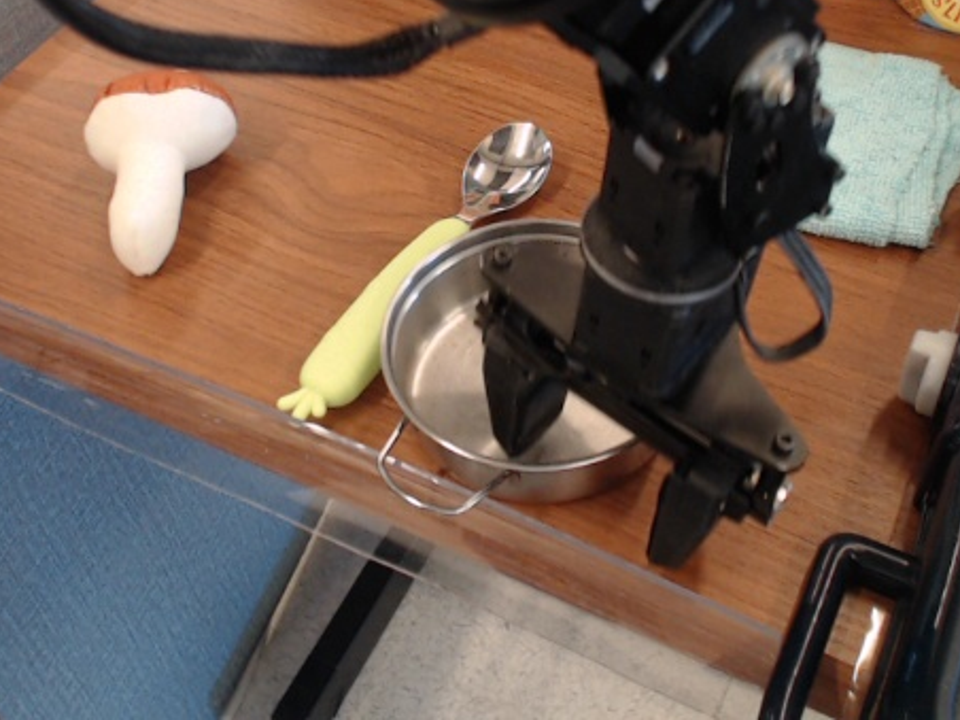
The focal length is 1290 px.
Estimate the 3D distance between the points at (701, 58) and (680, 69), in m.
0.005
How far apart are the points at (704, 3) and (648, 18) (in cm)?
1.1
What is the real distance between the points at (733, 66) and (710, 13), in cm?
1.8
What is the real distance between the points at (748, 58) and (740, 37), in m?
0.007
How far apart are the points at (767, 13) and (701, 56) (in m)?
0.016
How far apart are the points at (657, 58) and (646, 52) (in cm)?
0.3
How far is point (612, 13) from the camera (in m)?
0.222
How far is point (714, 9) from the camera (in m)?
0.230
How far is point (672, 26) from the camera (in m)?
0.229
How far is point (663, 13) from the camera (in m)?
0.230
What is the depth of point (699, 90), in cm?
24.3
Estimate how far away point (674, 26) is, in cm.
22.8
